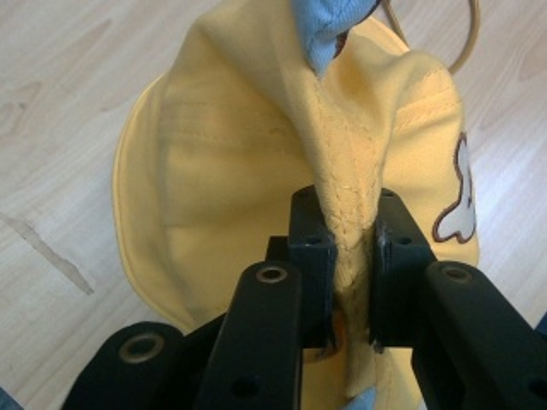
**Question:** Could you estimate how far the pinched cloth located at column 354, row 248 is from the camera (mm)?
**Answer:** roughly 88 millimeters

**Question:** Point column 233, row 187 is less than 200 millimeters from camera, true? Return a boolean.
**Answer:** true

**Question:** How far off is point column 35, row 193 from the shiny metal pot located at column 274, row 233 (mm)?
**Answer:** not in the image

**Question:** From where this photo was taken, how far away is point column 366, row 181 (mm)?
**Answer:** roughly 91 millimeters

